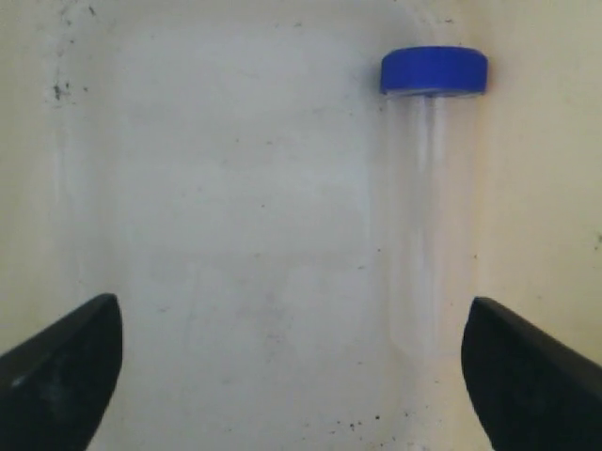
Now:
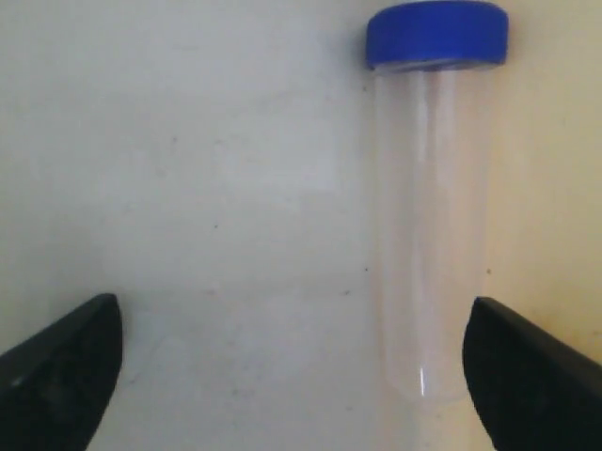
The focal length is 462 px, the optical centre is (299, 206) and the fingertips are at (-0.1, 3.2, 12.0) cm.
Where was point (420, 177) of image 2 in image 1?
[423, 180]
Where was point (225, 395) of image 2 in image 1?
[262, 338]
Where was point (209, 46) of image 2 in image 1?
[264, 75]
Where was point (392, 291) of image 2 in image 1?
[400, 268]
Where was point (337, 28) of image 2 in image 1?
[359, 61]
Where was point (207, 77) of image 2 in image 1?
[262, 97]
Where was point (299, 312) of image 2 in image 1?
[324, 279]
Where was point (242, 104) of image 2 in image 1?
[287, 117]
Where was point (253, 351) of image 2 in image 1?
[286, 306]
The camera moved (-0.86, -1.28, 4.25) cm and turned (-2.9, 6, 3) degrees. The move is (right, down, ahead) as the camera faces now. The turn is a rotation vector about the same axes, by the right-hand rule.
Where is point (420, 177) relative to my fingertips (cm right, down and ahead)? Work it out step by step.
Same point in image 1: (423, 180)
Lens distortion: small
Without the rotation = (423, 180) rotated by (2.9, -6, -3) degrees = (371, 152)
Shift in x = 371 - 420 = -49 px
Pixels from centre = 371 - 299 = 72 px
Depth = (focal length * move right - pixels from centre * move ahead) / shift = (462 * (-0.86) - 72 * 4.25) / (-49) = (-397.32 - 306) / (-49) = -703.32 / (-49) = 14.4 cm
Right of the camera = (x - centre x) * depth / focal length = (420 - 299) * 14.4 / 462 = 3.8 cm
Down from the camera = (y - centre y) * depth / focal length = (177 - 206) * 14.4 / 462 = -0.9 cm
Offset = (right, down, depth) - fingertips = (3.8, -0.9, 14.4) - (-0.1, 3.2, 12.0) = (3.9, -4.1, 2.4) cm
Is that point where the fingertips would close? no
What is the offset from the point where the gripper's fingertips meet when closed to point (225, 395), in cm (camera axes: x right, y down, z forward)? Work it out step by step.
Same point in image 1: (262, 338)
Lens distortion: small
Without the rotation = (262, 338) rotated by (2.9, -6, -3) degrees = (220, 318)
Shift in y = 318 - 395 = -77 px
Pixels from centre = 318 - 206 = 112 px
Depth = (focal length * move down - pixels from centre * move ahead) / shift = (462 * (-1.28) - 112 * 4.25) / (-77) = (-591.36 - 476) / (-77) = -1067.36 / (-77) = 13.9 cm
Right of the camera = (x - centre x) * depth / focal length = (225 - 299) * 13.9 / 462 = -2.2 cm
Down from the camera = (y - centre y) * depth / focal length = (395 - 206) * 13.9 / 462 = 5.7 cm
Offset = (right, down, depth) - fingertips = (-2.2, 5.7, 13.9) - (-0.1, 3.2, 12.0) = (-2.1, 2.5, 1.9) cm
Is that point where the fingertips would close? no
